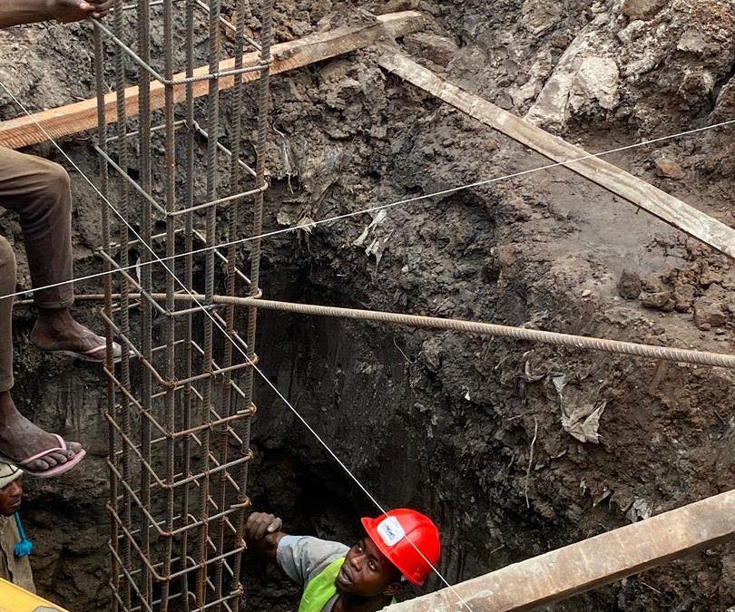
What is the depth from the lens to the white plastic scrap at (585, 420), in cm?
400.4
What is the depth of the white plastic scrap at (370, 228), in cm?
500.0
